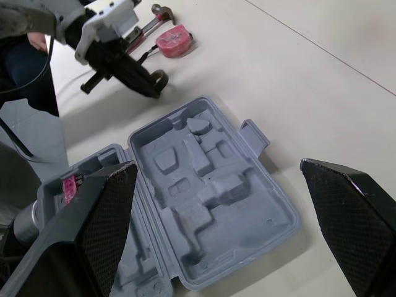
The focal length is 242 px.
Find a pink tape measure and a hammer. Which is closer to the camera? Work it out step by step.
Pink tape measure: at (174, 42), depth ≈ 40.5 cm
Hammer: at (153, 22), depth ≈ 47.1 cm
Compare the depths: 40.5 < 47.1
Answer: pink tape measure
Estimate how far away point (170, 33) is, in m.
0.420
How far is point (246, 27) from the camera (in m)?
0.418
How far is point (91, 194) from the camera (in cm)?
6.8
